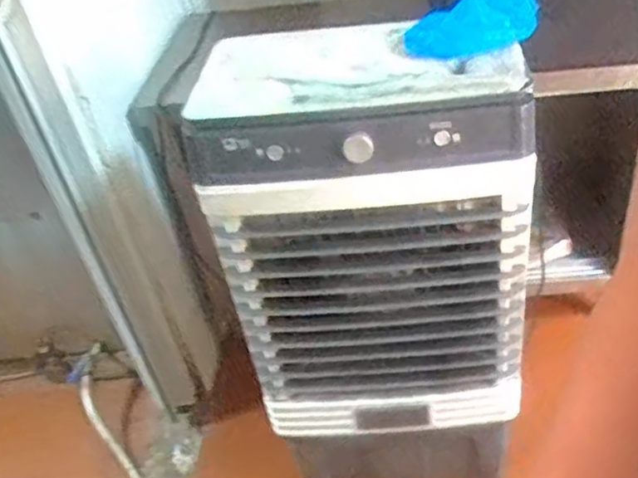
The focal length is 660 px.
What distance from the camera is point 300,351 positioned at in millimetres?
1234

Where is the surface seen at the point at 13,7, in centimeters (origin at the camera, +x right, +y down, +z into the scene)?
(-43.7, -33.1, 104.6)

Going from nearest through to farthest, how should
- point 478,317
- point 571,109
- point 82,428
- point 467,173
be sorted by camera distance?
point 467,173 < point 478,317 < point 571,109 < point 82,428

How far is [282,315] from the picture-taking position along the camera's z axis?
118.6 cm

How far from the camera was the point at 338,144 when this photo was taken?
95.8cm

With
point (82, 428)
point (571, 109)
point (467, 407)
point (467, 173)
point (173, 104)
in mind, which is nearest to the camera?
point (467, 173)

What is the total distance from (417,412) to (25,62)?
3.075 feet

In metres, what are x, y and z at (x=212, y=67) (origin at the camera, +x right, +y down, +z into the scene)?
(-0.170, -0.277, 1.134)

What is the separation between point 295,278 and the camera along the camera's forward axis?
1134mm

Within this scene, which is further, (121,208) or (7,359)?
(7,359)

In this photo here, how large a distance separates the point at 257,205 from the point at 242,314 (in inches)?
10.24

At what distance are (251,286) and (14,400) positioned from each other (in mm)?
1076

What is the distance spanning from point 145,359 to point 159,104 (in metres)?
0.761

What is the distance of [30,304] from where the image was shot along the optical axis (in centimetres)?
181.0

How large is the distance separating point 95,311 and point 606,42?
1.439 m

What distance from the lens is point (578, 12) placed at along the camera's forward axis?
1237mm

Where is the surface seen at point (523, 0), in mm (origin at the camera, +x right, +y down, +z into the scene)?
(341, -395, 1104)

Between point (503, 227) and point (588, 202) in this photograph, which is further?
point (588, 202)

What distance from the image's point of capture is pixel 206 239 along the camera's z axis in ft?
5.899

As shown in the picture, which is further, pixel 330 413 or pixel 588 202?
pixel 588 202

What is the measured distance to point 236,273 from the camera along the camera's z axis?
1142mm

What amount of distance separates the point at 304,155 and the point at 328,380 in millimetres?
494

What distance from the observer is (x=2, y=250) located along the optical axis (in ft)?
5.489
